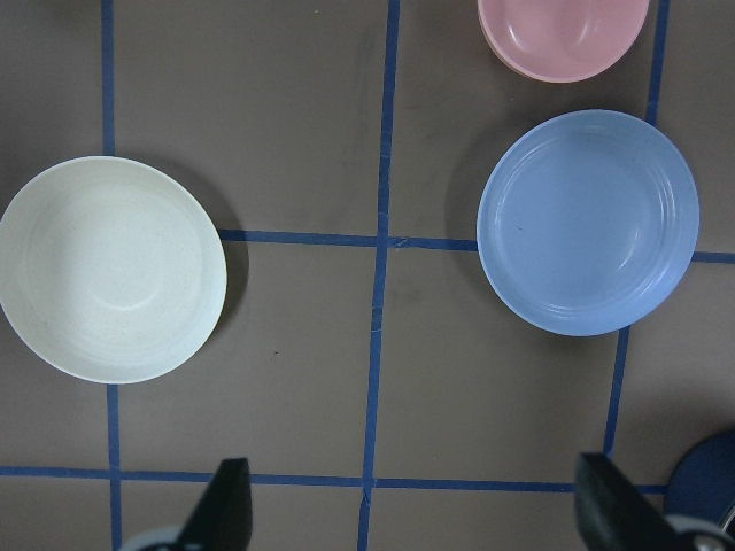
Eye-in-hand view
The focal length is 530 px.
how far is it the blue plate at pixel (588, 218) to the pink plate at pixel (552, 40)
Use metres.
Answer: around 0.160 metres
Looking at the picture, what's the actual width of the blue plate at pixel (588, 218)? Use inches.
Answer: around 7.8 inches
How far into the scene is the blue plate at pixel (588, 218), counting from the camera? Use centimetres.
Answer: around 49.1 centimetres
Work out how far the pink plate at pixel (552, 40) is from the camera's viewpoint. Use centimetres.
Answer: around 46.0 centimetres
